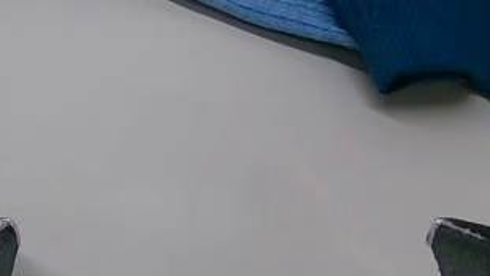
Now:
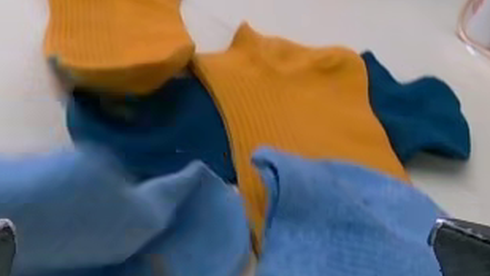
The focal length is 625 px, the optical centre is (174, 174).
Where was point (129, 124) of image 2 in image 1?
out of view
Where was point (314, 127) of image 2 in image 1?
out of view
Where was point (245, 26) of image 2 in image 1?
out of view
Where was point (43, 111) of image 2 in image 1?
out of view
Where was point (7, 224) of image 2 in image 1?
on the gripper
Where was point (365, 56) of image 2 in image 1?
out of view
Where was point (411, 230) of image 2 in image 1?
out of view
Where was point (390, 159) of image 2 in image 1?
out of view
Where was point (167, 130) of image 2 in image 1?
out of view
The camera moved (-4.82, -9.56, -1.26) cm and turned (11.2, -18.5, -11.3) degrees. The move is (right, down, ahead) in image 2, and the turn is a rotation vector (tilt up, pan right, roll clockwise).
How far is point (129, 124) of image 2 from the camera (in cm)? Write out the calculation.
In image 1: out of view, so can't triangulate
Depth by eye ≈ 27.8 cm
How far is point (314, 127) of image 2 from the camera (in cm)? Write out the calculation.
In image 1: out of view, so can't triangulate
Depth by eye ≈ 29.0 cm
